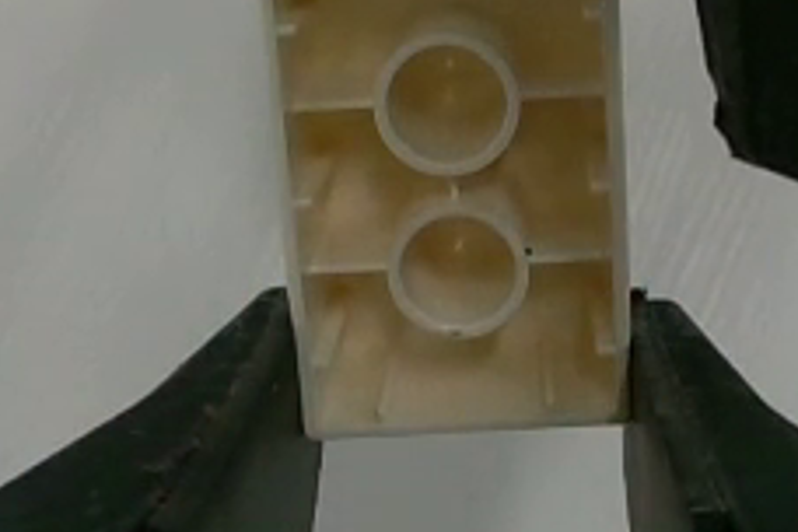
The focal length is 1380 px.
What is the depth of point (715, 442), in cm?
9.9
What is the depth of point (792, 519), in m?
0.085
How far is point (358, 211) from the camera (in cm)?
12.6
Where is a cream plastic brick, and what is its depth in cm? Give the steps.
Pixel: (446, 68)
Edges: (288, 189), (620, 172)
Apparent size = sqrt((620 - 288)**2 + (189 - 172)**2) = 332 px
Actual size ~ 3.0 cm
Depth = focal length * actual size / apparent size = 1380 * 3.0 / 332 = 12.5 cm
